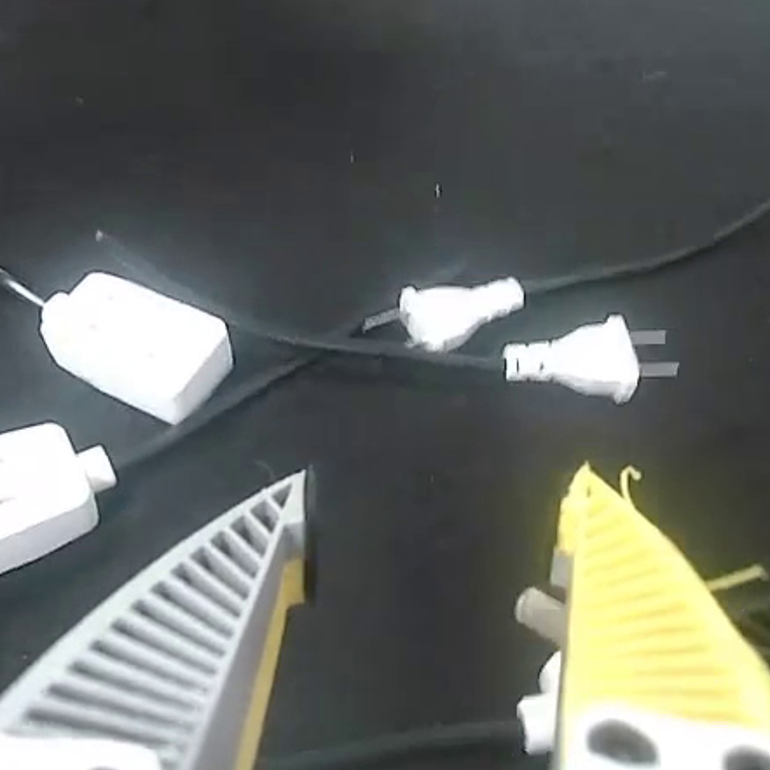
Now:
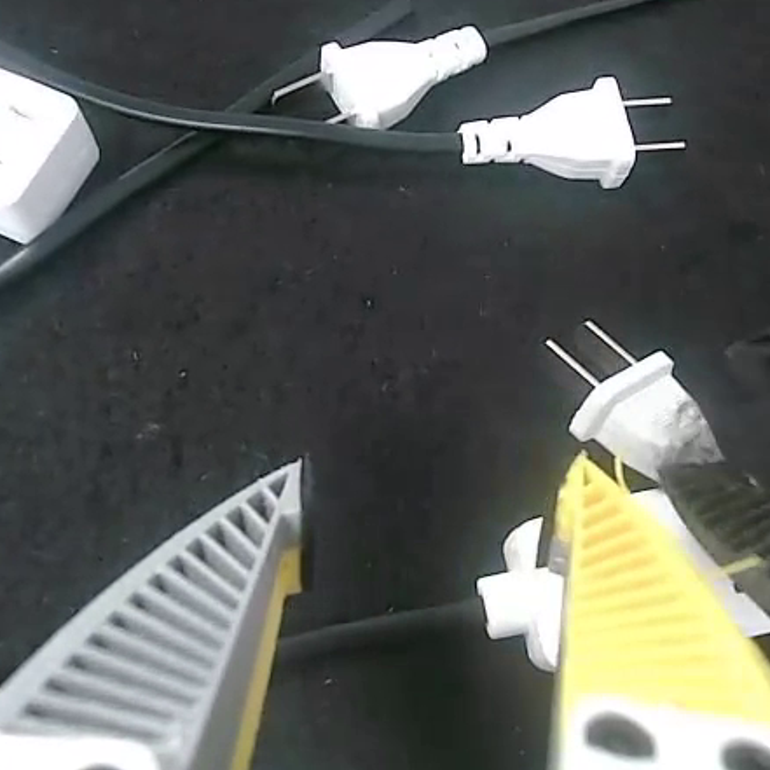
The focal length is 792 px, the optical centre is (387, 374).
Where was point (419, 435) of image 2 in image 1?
[467, 588]
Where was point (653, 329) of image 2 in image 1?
[659, 514]
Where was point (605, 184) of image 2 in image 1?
[616, 399]
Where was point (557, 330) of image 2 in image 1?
hidden
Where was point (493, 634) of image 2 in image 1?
[529, 750]
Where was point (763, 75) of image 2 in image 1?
[744, 324]
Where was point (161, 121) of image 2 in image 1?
[280, 340]
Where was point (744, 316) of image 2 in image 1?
[734, 509]
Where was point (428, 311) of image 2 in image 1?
[476, 490]
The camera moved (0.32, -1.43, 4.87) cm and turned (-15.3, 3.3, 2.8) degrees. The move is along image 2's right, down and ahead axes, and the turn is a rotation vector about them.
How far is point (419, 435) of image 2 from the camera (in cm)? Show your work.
Same point in image 1: (467, 588)
Lens distortion: small
With the camera's turn undone = (467, 588) rotated by (15.3, -3.3, -2.8) degrees = (424, 368)
Disparity in y = 368 - 435 = -67 px
Pixels from centre = 368 - 374 = -6 px
Depth = (focal length * move down - pixels from centre * move ahead) / disparity = (792 * (-1.43) - (-6) * 4.87) / (-67) = (-1132.56 - (-29.22)) / (-67) = -1103.34 / (-67) = 16.5 cm
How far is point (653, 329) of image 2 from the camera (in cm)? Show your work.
Same point in image 1: (659, 514)
Lens distortion: small
With the camera's turn undone = (659, 514) rotated by (15.3, -3.3, -2.8) degrees = (608, 288)
Disparity in x = 608 - 653 = -45 px
Pixels from centre = 608 - 387 = 221 px
Depth = (focal length * move right - pixels from centre * move ahead) / disparity = (792 * 0.32 - 221 * 4.87) / (-45) = (253.44 - 1076.27) / (-45) = -822.83 / (-45) = 18.3 cm
